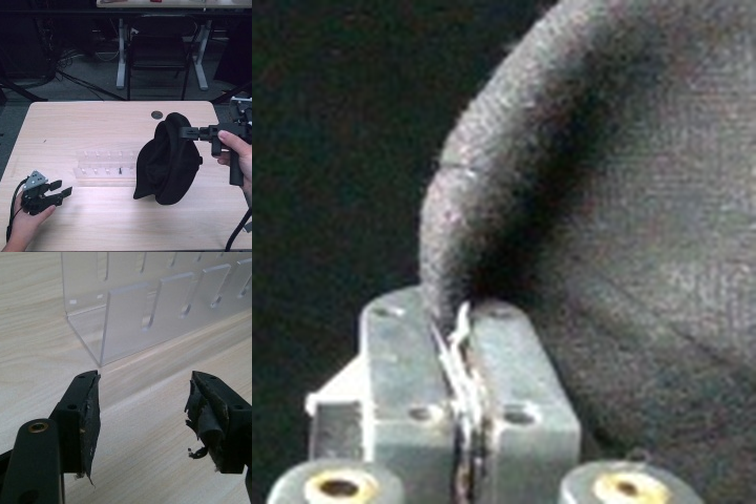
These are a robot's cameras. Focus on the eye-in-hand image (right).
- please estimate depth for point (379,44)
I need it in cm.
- Depth: 137.7 cm.
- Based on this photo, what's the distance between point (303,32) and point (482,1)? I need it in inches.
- My estimate is 12.9 in.
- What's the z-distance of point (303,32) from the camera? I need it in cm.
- 130.7 cm or so.
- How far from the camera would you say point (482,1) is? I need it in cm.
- Around 146.3 cm.
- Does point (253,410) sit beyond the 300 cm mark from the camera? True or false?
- false
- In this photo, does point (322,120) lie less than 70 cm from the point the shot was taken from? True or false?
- false
